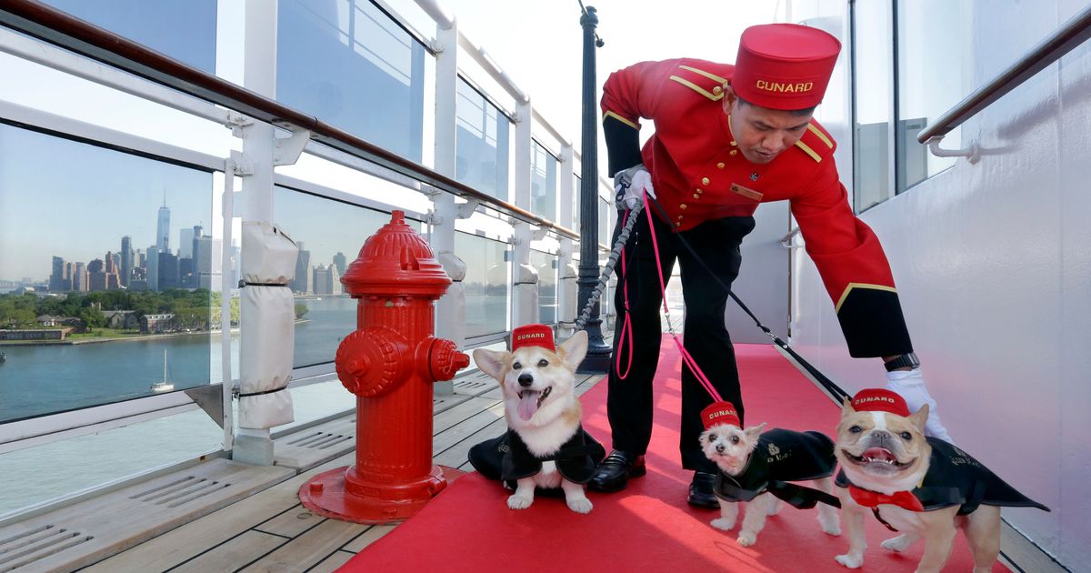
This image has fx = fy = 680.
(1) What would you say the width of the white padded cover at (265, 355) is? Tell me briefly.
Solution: The white padded cover at (265, 355) is roughly 0.16 m across.
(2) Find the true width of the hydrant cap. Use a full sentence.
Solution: To fit around the hydrant cap, the fingers should spread 0.26 m.
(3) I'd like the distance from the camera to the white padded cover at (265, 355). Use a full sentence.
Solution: The white padded cover at (265, 355) sits 2.02 m from the camera.
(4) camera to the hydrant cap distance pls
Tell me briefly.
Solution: The camera depth at the hydrant cap is 1.89 m.
